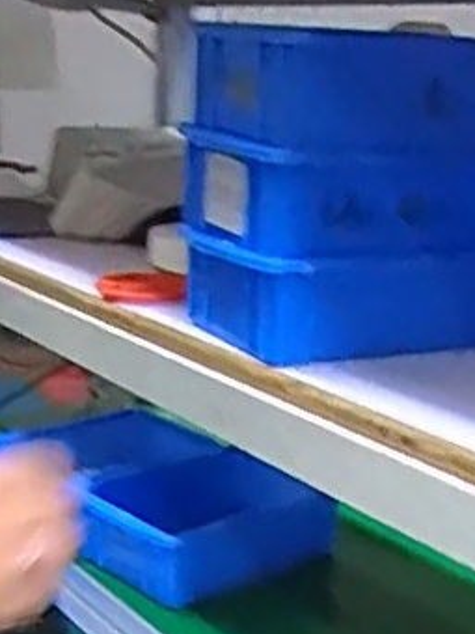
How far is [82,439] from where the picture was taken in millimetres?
1018

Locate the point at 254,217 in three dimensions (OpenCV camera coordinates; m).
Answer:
(0.009, -0.055, 0.627)

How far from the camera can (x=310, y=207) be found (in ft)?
2.03

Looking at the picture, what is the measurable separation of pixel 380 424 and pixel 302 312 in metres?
0.09

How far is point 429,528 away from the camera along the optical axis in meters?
0.55

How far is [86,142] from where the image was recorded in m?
1.07

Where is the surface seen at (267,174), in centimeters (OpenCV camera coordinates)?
(1.6, -7.7, 61.1)

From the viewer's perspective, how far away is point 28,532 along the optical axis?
0.51m

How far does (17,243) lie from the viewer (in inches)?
39.11

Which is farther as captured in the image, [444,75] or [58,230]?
[58,230]

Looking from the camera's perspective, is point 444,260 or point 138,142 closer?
point 444,260

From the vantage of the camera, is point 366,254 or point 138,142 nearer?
point 366,254

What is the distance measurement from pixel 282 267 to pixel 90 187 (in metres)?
0.35

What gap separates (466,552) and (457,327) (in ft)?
0.67

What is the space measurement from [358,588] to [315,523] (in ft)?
0.47

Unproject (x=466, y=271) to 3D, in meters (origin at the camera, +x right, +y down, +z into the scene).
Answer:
(0.137, -0.026, 0.665)

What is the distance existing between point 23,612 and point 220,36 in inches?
13.45

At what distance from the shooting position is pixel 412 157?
0.63 metres

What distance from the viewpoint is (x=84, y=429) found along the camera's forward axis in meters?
1.02

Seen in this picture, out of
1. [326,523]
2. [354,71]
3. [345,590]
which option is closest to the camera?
[354,71]

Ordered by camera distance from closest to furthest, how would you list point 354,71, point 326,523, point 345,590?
point 354,71, point 326,523, point 345,590

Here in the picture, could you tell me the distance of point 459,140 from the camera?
636 mm

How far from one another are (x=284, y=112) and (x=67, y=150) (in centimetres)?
49.5
